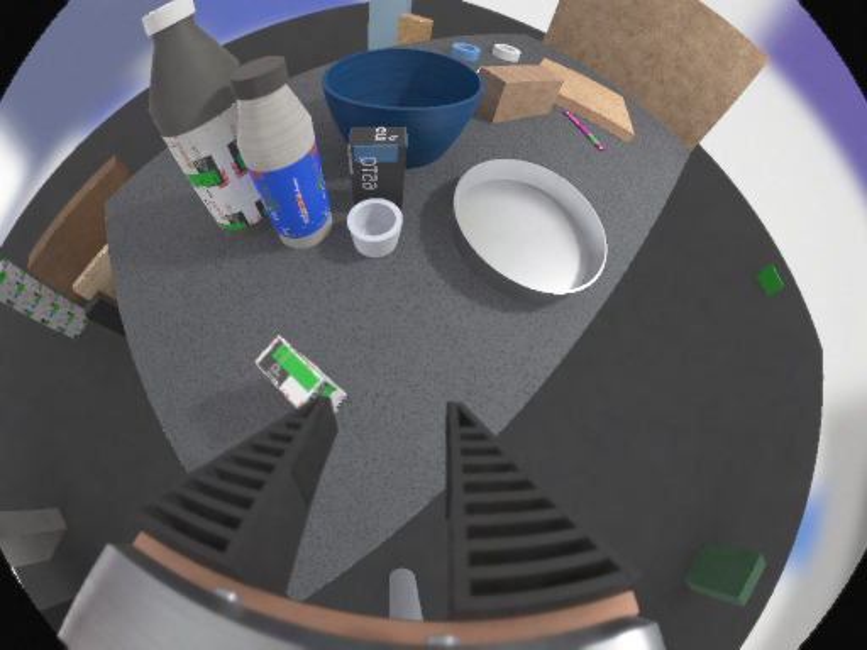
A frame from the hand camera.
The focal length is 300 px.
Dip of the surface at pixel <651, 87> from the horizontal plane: 90 deg
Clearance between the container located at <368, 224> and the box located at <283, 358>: 9 centimeters
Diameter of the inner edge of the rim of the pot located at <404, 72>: 14 centimeters
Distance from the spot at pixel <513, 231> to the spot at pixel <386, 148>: 13 centimeters
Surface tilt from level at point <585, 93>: 0 deg
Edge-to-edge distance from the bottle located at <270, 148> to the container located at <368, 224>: 2 centimeters
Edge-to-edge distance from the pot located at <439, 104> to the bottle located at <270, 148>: 5 centimeters
